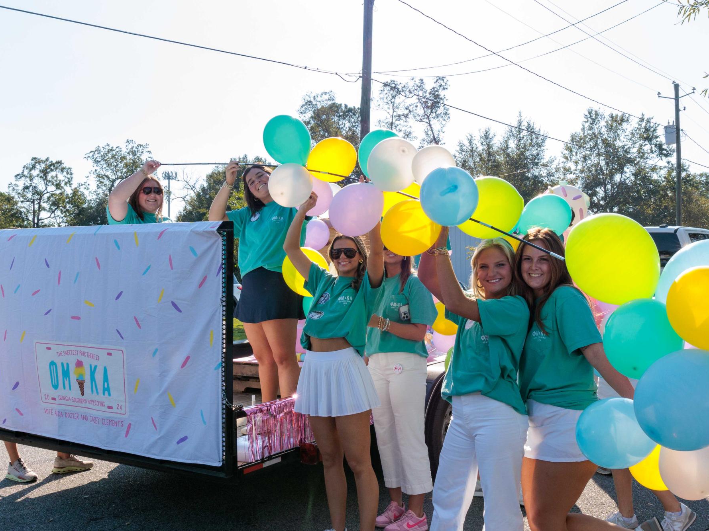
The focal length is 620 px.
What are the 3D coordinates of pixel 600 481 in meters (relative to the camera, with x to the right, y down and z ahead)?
(1.87, 1.64, 4.68)

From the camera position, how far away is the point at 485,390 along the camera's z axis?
2650 mm

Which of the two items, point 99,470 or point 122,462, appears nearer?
point 122,462

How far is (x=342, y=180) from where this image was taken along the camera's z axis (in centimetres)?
420

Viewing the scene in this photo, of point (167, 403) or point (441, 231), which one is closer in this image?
point (441, 231)

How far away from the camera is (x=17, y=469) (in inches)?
183

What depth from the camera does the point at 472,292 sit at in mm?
3104

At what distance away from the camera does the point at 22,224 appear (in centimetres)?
4565

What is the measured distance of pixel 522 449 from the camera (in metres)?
2.65

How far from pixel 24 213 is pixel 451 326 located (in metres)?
50.0

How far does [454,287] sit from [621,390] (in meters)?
0.79

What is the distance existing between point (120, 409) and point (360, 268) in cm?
160

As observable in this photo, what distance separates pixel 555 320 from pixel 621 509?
5.67 ft

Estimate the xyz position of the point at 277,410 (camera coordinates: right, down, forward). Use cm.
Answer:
(-45, 84, 361)

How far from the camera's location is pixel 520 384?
2.77 m

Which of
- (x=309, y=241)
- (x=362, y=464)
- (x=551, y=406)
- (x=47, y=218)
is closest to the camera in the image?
(x=551, y=406)

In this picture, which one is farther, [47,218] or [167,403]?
[47,218]

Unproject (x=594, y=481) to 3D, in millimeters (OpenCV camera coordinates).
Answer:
(1818, 1641, 4678)

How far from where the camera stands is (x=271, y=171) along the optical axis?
14.3ft

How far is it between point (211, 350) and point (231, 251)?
1.74 ft

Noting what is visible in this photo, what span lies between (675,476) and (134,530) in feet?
9.90

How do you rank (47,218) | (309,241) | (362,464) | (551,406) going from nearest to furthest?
(551,406)
(362,464)
(309,241)
(47,218)

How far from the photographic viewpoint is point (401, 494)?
3.78m
